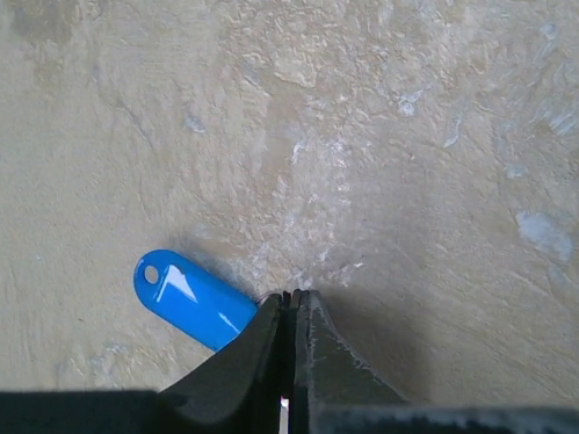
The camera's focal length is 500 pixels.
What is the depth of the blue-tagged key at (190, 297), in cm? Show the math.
Actual size ≈ 2.0 cm
Edge pixels: (173, 325), (207, 272)
Size in the image = √((207 − 173)² + (325 − 272)²) = 63 px
Distance from the camera = focal length × actual size / size in the image = 500 × 2.0 / 63 = 15.9 cm
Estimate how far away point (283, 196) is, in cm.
16.0
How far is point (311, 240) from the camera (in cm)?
15.5
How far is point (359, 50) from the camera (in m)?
0.15
